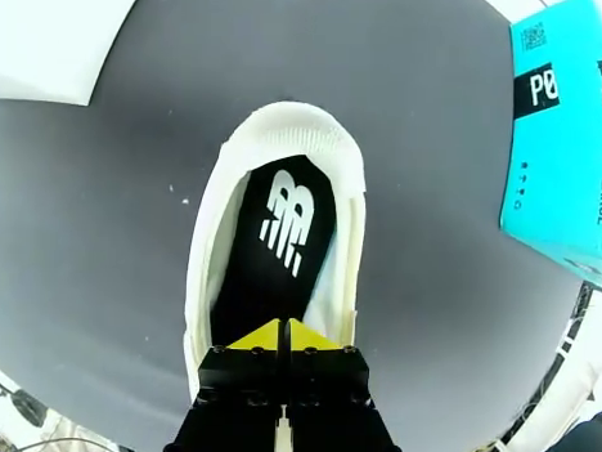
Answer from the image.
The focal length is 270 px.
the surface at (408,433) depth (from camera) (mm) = 268
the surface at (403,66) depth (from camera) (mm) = 197
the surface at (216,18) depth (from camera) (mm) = 169
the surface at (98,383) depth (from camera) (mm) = 196
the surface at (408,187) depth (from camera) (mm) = 213
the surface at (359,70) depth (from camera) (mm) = 193
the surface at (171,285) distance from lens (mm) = 195
